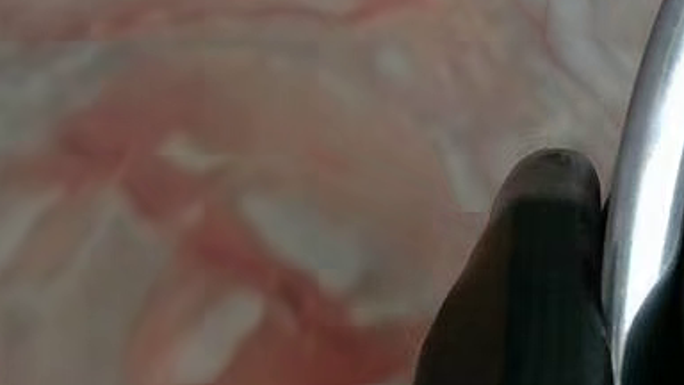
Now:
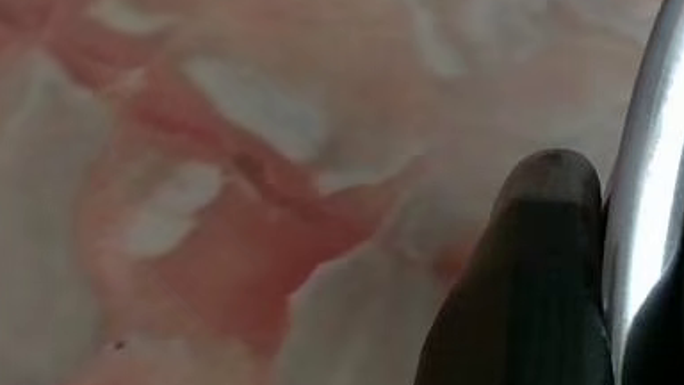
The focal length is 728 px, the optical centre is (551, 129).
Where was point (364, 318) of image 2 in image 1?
out of view
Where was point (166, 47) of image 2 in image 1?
[223, 184]
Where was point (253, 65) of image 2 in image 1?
[299, 201]
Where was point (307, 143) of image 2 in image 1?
[344, 275]
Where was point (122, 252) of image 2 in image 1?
[168, 377]
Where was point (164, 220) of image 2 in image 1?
[209, 347]
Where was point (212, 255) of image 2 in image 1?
[251, 383]
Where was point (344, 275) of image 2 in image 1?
out of view
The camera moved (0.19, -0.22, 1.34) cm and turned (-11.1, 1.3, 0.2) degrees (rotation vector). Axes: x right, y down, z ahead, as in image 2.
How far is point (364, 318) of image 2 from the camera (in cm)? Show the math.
Same point in image 1: out of view, so can't triangulate
Depth ~ 16.8 cm
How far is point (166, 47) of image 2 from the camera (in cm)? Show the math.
Same point in image 1: (223, 184)
Lens distortion: small
With the camera's turn undone = (223, 184) rotated by (11.1, -1.3, -0.2) degrees = (201, 43)
Disparity in x = 201 - 166 = 35 px
Pixels from centre = 201 - 551 = -350 px
Depth = (focal length * move right - pixels from centre * move ahead) / disparity = (728 * 0.19 - (-350) * 1.34) / 35 = (138.32 - (-469)) / 35 = 607.32 / 35 = 17.4 cm
